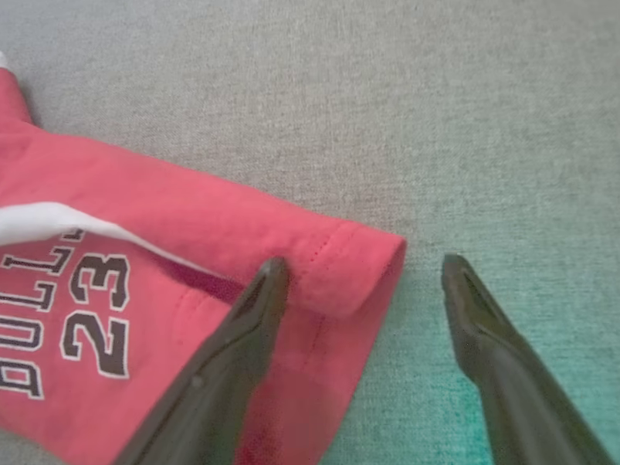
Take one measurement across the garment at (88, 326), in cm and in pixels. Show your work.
Actual size: about 9.7 cm
Edges: (53, 451), (137, 155)
Size in the image = sqrt((137 - 53)^2 + (451 - 155)^2) = 308 px
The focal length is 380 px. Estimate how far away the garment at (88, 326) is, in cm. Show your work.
Depth = focal length * actual size / size in the image = 380 * 9.7 / 308 = 12.0 cm
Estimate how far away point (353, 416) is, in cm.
11.6
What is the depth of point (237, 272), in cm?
10.6
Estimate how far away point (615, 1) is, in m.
0.151
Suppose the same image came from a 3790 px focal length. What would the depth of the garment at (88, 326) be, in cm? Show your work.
Depth = focal length * actual size / size in the image = 3790 * 9.7 / 308 = 119.4 cm
